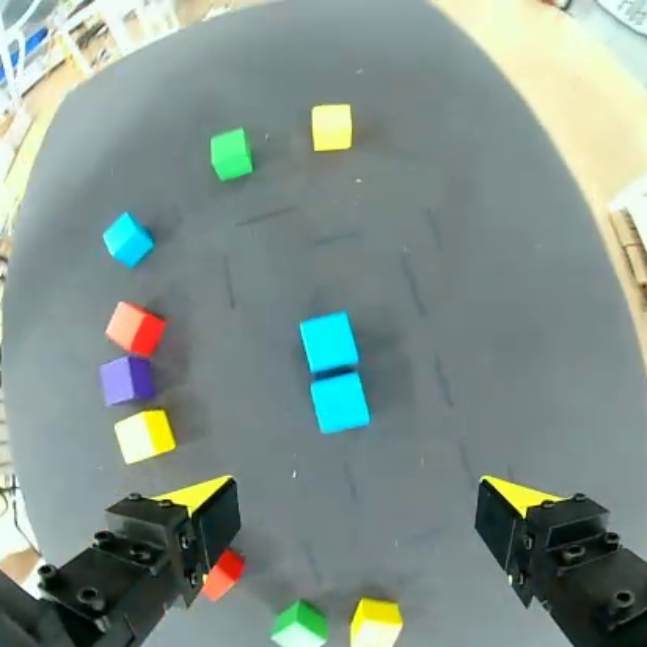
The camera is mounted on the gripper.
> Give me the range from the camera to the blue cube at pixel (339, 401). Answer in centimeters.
Around 19.6 centimeters.
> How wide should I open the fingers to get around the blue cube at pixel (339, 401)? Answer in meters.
Looks like 0.030 meters.
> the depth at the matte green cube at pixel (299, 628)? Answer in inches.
Maybe 7.0 inches.
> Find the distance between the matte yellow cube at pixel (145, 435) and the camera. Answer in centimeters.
The depth is 18.5 centimeters.
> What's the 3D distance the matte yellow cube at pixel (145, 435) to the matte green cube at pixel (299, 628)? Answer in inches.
Roughly 6.8 inches in a straight line.
